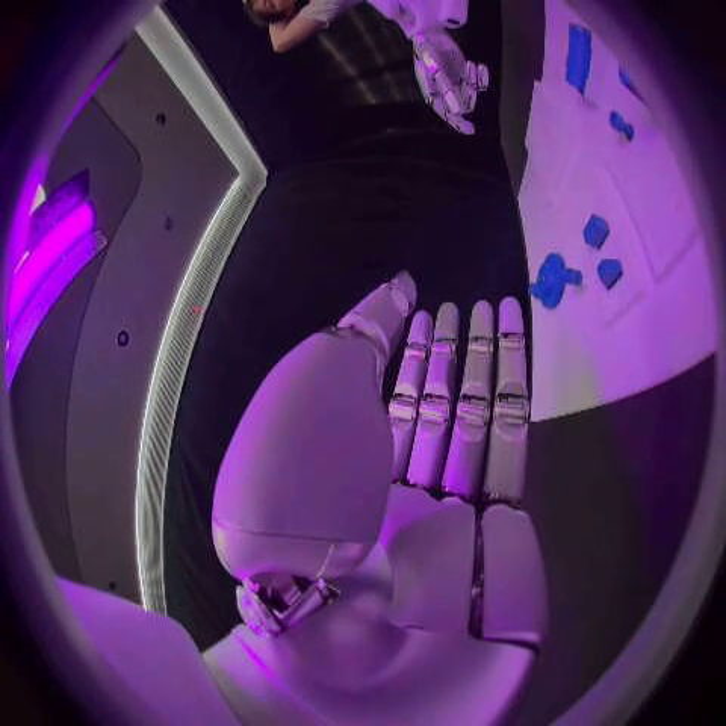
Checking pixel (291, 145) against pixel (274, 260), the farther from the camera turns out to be pixel (291, 145).
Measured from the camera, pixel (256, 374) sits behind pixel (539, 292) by 66.5 centimeters.
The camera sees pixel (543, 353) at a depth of 22.0 centimeters.
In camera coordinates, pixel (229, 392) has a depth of 89.6 centimeters.
